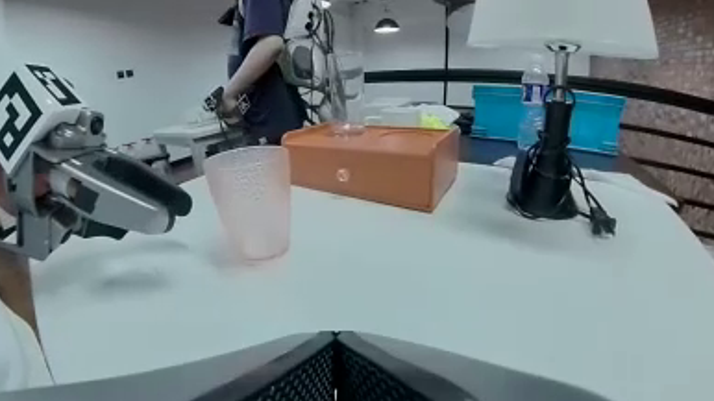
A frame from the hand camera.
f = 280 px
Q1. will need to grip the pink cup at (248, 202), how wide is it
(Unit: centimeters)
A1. About 6.5 centimeters, judging by the image.

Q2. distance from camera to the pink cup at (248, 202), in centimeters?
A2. Close to 22.5 centimeters.

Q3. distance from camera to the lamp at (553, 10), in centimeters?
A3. The depth is 17.3 centimeters.

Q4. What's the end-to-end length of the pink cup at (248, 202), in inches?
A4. Probably 4.8 inches.

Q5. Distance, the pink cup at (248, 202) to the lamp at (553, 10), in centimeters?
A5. Around 30.8 centimeters.

